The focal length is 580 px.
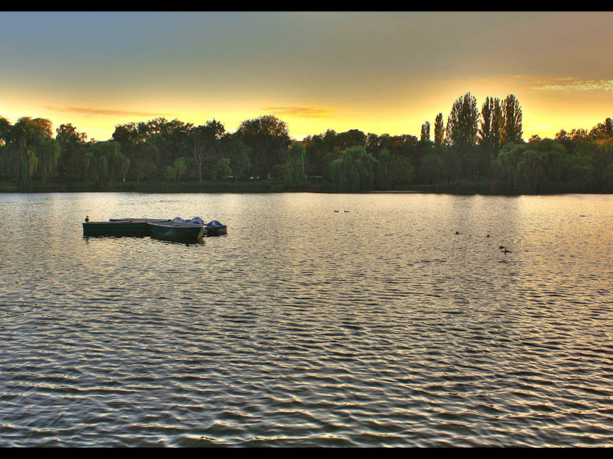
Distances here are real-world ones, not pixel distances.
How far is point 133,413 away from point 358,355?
5377 millimetres

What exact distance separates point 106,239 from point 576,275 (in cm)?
3092

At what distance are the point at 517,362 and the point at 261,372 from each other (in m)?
5.86

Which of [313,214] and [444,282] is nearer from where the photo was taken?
[444,282]

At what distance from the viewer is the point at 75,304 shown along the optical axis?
64.5ft

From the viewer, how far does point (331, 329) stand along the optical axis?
52.5 feet

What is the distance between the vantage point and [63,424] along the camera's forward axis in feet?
32.6

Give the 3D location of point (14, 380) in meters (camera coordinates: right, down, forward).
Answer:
(-5.98, 3.10, 12.16)

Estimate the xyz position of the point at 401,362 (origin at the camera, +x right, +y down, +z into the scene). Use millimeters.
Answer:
(2179, 3050, 13134)

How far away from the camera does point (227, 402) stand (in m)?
10.9

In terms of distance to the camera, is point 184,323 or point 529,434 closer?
point 529,434

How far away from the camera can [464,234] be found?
148 ft

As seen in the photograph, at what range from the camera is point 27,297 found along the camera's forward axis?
2095cm

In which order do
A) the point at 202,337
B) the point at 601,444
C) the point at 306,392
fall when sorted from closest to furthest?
the point at 601,444 < the point at 306,392 < the point at 202,337

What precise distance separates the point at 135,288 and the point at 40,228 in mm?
31851

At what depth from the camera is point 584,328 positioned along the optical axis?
16.1 m

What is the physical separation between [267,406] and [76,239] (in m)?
34.6

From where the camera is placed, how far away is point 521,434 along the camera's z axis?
9419 millimetres

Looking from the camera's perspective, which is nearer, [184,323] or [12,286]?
[184,323]

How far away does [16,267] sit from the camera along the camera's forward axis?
2829 cm

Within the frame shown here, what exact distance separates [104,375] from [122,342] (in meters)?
2.55

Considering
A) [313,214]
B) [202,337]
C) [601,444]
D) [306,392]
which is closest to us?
[601,444]

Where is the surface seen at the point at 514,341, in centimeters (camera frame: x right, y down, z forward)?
(545, 292, 1482)
